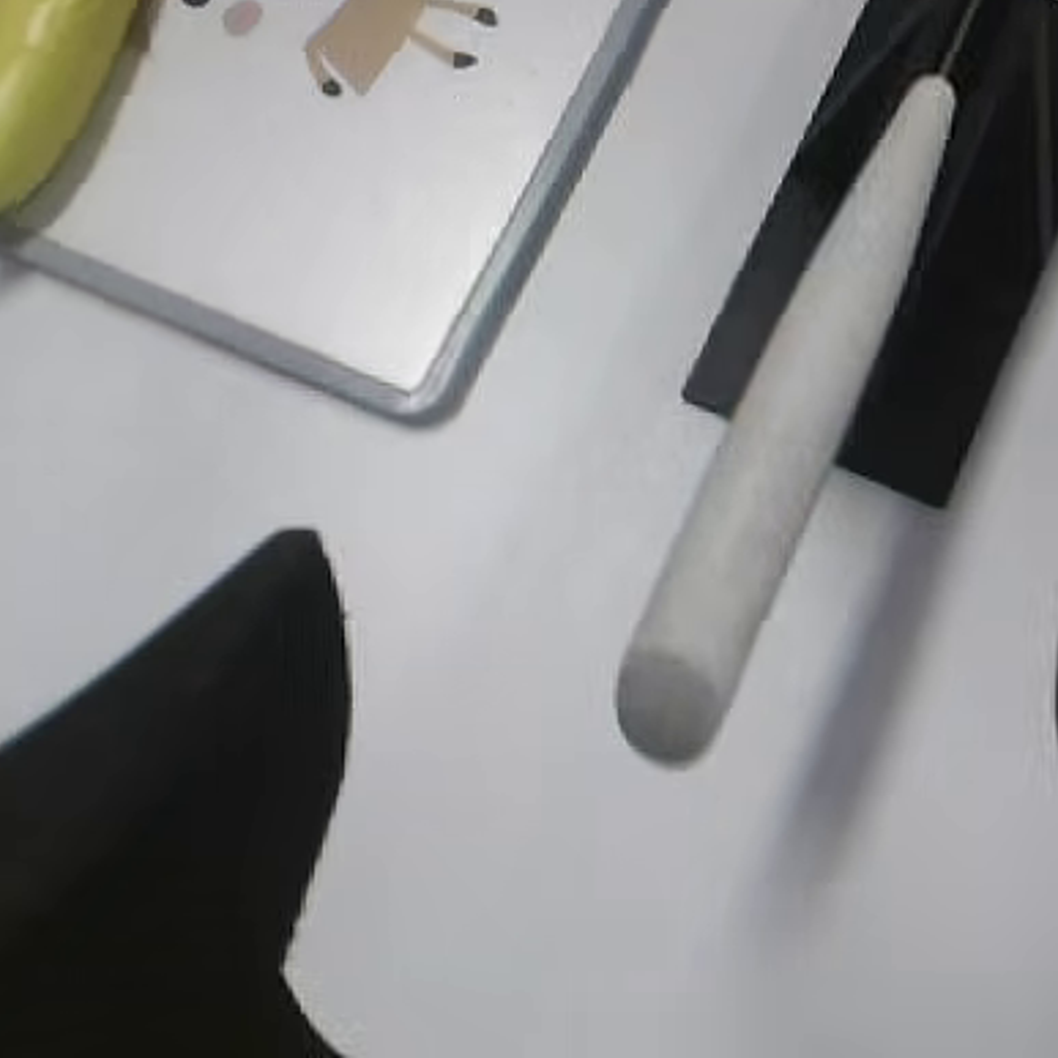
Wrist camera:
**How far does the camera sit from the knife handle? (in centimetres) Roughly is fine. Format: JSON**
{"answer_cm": 22}

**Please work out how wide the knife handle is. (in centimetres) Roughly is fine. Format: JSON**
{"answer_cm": 2}

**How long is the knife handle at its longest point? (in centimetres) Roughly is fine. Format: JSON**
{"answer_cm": 13}

